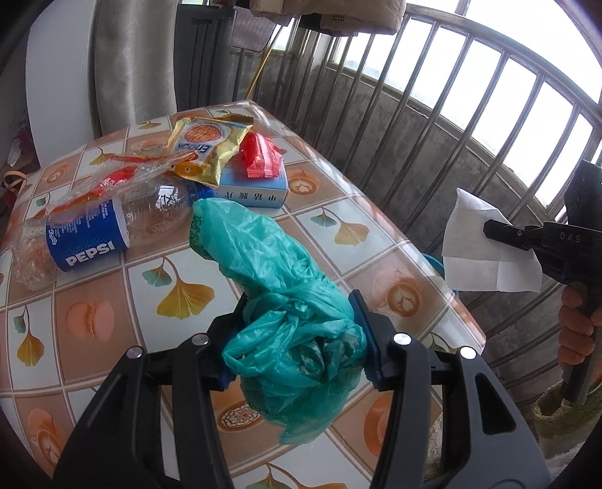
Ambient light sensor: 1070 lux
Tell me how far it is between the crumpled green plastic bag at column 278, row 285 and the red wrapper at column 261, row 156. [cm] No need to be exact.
20cm
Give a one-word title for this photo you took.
Tidying
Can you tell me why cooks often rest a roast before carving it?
Resting lets the juices settle so that less of them runs out when the meat is cut.
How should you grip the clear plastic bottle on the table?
Close the jaws gently around its middle, since thin plastic dents easily and it could roll away.
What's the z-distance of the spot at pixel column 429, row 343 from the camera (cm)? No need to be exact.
19cm
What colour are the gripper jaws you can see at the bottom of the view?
The gripper jaws are black.
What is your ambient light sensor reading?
1070 lux
